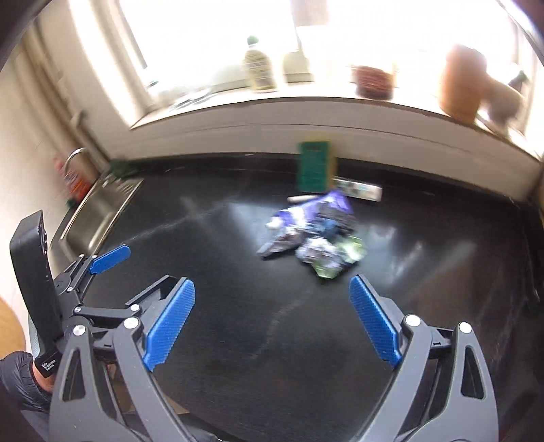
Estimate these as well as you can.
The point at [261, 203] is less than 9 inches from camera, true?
no
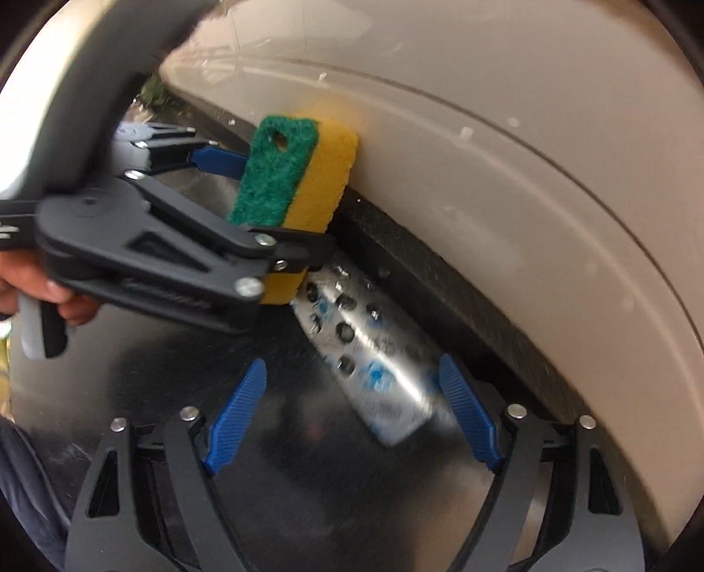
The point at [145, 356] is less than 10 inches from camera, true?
yes
